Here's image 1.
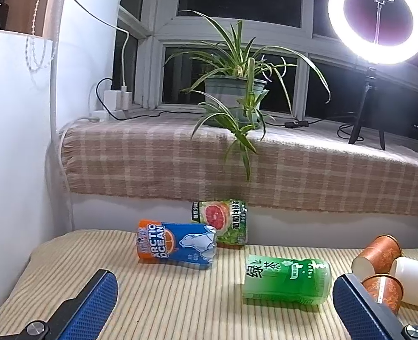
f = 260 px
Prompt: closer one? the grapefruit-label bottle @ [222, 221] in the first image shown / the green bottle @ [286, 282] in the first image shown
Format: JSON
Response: {"estimate": "green bottle"}

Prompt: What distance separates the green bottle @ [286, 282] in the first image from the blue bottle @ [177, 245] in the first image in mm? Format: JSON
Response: {"estimate_mm": 169}

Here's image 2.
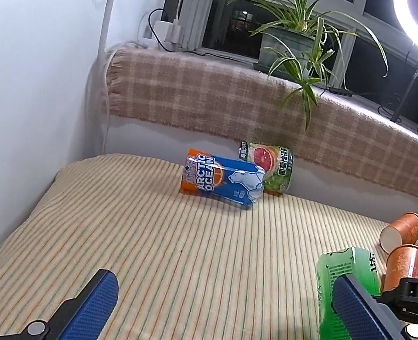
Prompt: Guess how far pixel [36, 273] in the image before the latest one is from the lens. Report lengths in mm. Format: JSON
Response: {"estimate_mm": 330}

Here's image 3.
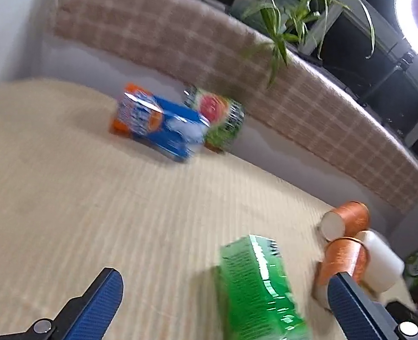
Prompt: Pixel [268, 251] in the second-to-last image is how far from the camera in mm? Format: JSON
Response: {"estimate_mm": 323}

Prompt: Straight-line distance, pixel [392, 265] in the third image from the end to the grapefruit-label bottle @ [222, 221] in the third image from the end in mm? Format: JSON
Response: {"estimate_mm": 301}

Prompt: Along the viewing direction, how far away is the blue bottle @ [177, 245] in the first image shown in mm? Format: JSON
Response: {"estimate_mm": 380}

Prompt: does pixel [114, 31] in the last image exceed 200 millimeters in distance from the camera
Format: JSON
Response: {"estimate": true}

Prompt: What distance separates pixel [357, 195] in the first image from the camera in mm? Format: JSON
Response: {"estimate_mm": 474}

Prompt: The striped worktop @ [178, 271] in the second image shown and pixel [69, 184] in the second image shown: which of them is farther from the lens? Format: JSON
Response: {"estimate": "pixel [69, 184] in the second image shown"}

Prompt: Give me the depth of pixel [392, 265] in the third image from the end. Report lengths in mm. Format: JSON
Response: {"estimate_mm": 324}

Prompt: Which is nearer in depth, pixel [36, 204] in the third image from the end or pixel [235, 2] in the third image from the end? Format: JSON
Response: {"estimate": "pixel [36, 204] in the third image from the end"}

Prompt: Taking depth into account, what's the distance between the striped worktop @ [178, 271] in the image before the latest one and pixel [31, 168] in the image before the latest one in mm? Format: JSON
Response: {"estimate_mm": 285}

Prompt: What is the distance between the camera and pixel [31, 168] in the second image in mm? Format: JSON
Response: {"estimate_mm": 345}

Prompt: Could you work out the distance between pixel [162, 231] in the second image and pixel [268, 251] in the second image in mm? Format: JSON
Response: {"estimate_mm": 139}

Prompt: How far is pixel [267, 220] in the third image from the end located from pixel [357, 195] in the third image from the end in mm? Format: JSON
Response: {"estimate_mm": 198}

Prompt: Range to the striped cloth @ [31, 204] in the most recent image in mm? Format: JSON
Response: {"estimate_mm": 199}

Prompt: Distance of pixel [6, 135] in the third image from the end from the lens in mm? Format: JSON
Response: {"estimate_mm": 339}

